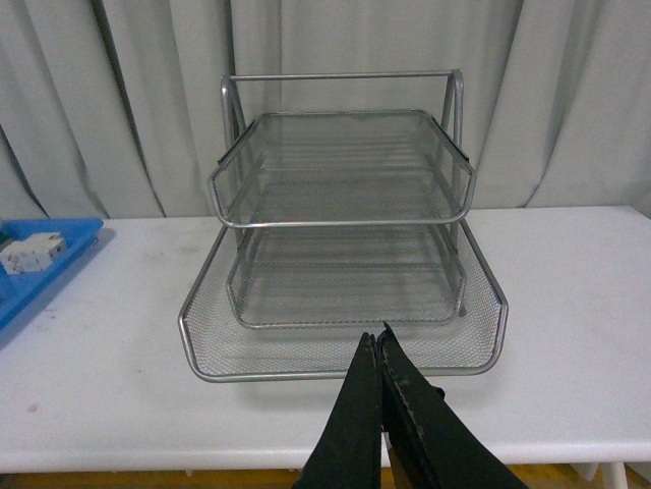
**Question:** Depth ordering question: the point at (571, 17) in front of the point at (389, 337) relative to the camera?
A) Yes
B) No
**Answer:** B

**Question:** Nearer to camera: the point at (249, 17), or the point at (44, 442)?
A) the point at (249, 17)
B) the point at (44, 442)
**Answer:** B

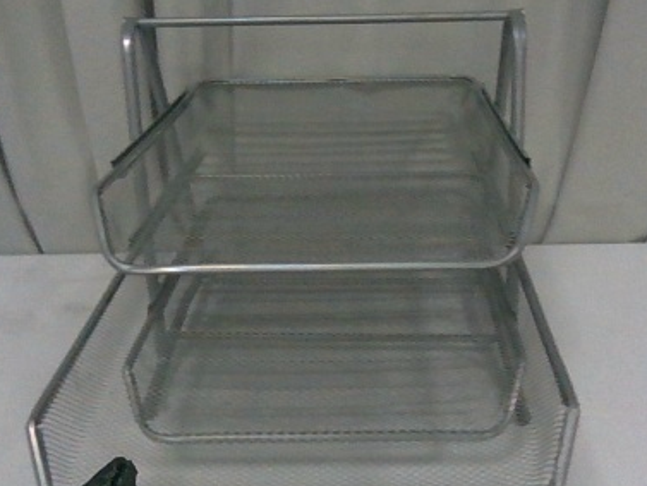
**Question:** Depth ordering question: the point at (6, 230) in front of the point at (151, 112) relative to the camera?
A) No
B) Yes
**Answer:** A

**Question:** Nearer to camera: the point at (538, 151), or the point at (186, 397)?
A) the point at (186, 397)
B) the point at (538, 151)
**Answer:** A

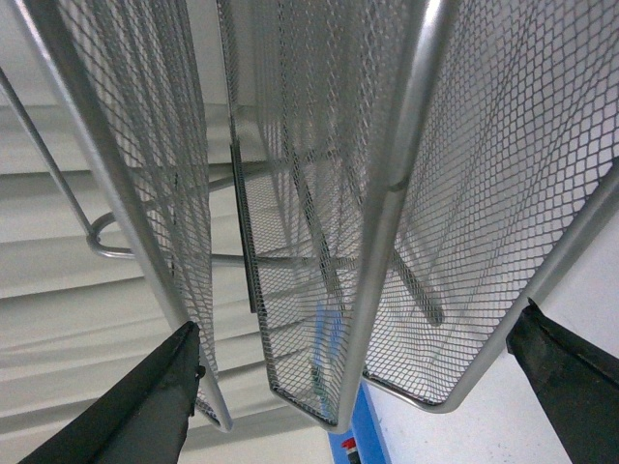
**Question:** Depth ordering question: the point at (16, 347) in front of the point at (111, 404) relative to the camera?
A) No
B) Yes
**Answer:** A

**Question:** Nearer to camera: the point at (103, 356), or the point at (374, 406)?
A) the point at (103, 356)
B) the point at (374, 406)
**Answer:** B

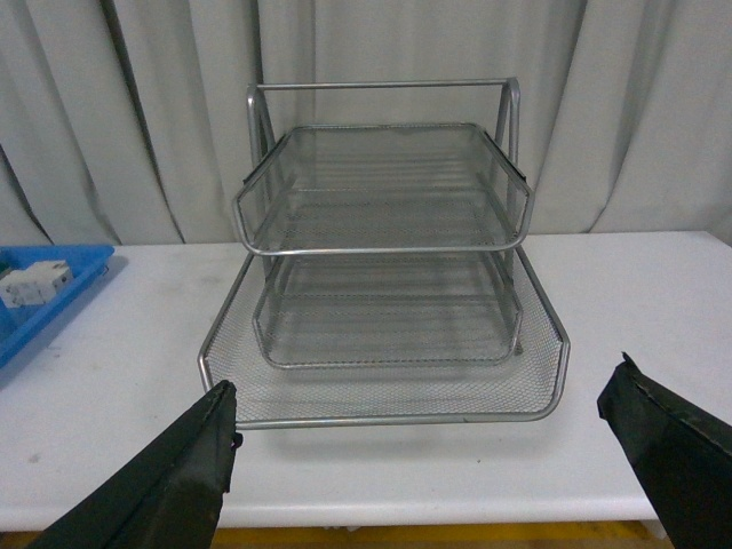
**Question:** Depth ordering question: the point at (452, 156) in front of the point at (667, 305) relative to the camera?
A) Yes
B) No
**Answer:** B

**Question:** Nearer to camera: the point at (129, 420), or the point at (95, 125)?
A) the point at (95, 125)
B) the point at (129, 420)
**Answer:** B

